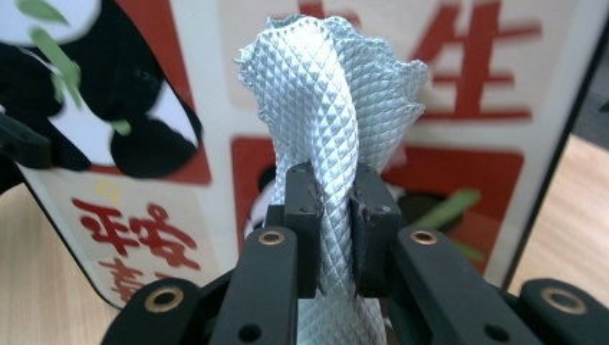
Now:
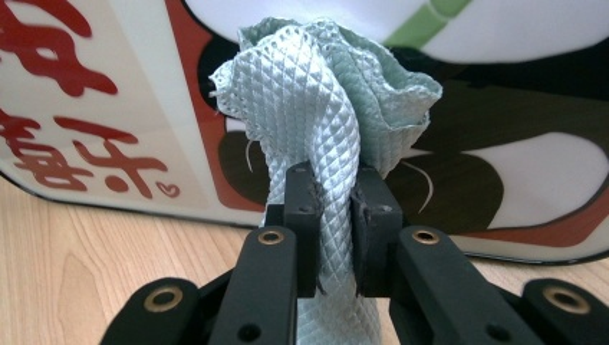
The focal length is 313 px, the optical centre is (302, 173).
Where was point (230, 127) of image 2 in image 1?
hidden
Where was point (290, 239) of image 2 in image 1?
on the gripper
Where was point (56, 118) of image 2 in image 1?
[156, 273]
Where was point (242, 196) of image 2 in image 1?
hidden
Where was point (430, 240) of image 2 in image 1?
on the gripper
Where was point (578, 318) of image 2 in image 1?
on the gripper
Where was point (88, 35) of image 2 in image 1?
[194, 247]
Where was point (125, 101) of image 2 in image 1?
[203, 272]
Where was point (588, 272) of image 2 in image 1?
out of view
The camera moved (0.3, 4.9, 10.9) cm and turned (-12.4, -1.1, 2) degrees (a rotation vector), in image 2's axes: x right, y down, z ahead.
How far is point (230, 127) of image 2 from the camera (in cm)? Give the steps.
Same point in image 1: hidden, so can't triangulate
Depth ≈ 10.9 cm
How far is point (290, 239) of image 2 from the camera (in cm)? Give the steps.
Same point in image 1: it moves with the camera, so can't triangulate
Depth ≈ 7.0 cm
